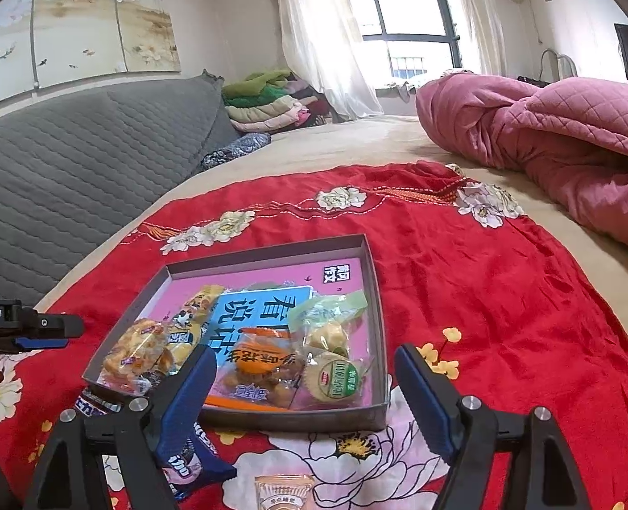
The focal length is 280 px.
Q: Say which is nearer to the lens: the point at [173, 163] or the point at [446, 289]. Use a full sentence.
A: From the camera's viewpoint, the closer of the point at [173, 163] and the point at [446, 289] is the point at [446, 289].
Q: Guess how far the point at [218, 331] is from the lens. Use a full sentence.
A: The scene depth at the point at [218, 331] is 0.270 m.
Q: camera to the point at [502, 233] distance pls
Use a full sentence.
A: Looking through the camera, the point at [502, 233] is about 0.332 m away.
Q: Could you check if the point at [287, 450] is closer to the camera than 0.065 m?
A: no
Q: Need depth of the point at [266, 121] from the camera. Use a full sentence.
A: The point at [266, 121] has a depth from the camera of 1.714 m.
